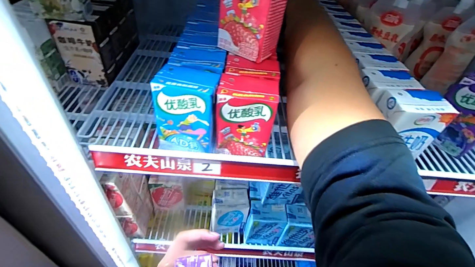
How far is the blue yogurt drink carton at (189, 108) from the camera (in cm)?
29.6
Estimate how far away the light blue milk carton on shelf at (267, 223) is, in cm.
48.8
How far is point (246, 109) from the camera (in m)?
0.273
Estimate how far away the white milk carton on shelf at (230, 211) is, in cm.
50.2
